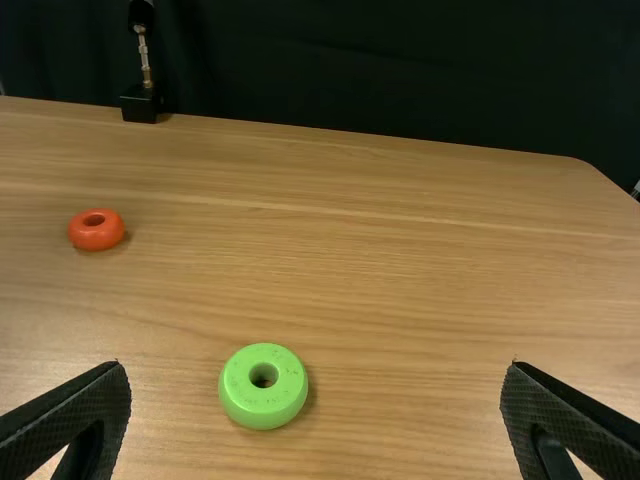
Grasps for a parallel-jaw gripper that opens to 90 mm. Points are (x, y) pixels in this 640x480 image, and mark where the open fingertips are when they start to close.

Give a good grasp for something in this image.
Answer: [[56, 245], [138, 227]]

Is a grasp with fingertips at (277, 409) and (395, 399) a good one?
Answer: No

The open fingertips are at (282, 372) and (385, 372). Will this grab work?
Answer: No

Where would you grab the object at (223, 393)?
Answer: [[201, 391], [323, 393]]

